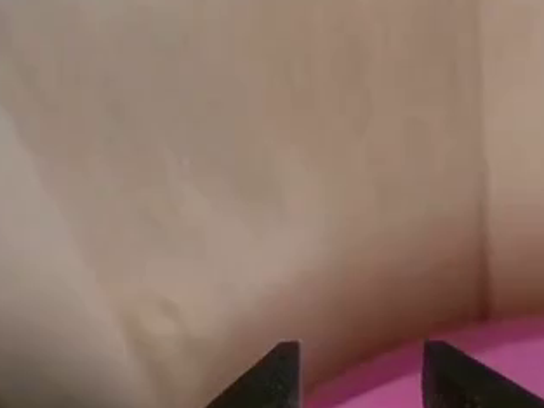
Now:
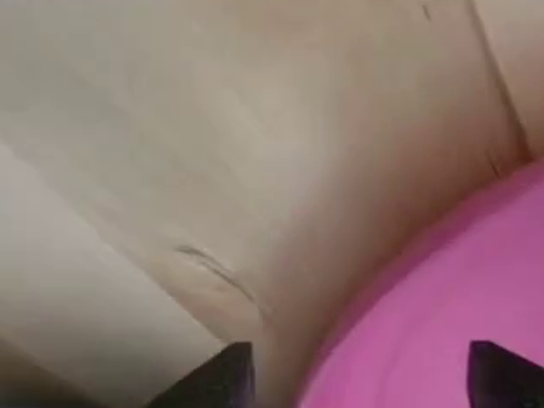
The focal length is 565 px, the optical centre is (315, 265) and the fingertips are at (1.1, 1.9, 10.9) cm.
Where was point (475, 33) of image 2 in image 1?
[479, 188]
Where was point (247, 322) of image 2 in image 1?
[188, 387]
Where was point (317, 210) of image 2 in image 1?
[294, 303]
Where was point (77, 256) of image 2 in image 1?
[57, 282]
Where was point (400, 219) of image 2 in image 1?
[357, 338]
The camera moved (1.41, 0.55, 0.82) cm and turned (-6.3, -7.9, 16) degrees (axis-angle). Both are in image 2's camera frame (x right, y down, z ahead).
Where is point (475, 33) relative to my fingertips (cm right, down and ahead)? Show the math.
In image 1: (479, 188)
Lens distortion: small
With the camera's turn undone = (479, 188) rotated by (6.3, 7.9, -16) degrees = (533, 61)
Disparity in x = 533 - 475 = 58 px
Pixels from centre = 533 - 315 = 218 px
Depth = (focal length * move right - pixels from centre * move ahead) / disparity = (565 * 1.41 - 218 * 0.82) / 58 = (796.65 - 178.76) / 58 = 617.89 / 58 = 10.7 cm
Right of the camera = (x - centre x) * depth / focal length = (475 - 315) * 10.7 / 565 = 3.0 cm
Down from the camera = (y - centre y) * depth / focal length = (33 - 265) * 10.7 / 565 = -4.4 cm
From the fingertips = (right, down, depth) - fingertips = (3.0, -4.4, 10.7) - (1.1, 1.9, 10.9) = (1.9, -6.3, -0.2) cm
Would closing now pinch that exact spot? no
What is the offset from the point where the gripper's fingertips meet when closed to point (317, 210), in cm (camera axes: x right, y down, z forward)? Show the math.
In image 1: (294, 303)
Lens distortion: small
With the camera's turn undone = (294, 303) rotated by (6.3, 7.9, -16) degrees = (374, 235)
Disparity in x = 374 - 317 = 57 px
Pixels from centre = 374 - 315 = 59 px
Depth = (focal length * move right - pixels from centre * move ahead) / disparity = (565 * 1.41 - 59 * 0.82) / 57 = (796.65 - 48.38) / 57 = 748.27 / 57 = 13.1 cm
Right of the camera = (x - centre x) * depth / focal length = (317 - 315) * 13.1 / 565 = 0.0 cm
Down from the camera = (y - centre y) * depth / focal length = (210 - 265) * 13.1 / 565 = -1.3 cm
From the fingertips = (right, down, depth) - fingertips = (0.0, -1.3, 13.1) - (1.1, 1.9, 10.9) = (-1.1, -3.2, 2.2) cm
Would closing now pinch that exact spot? no
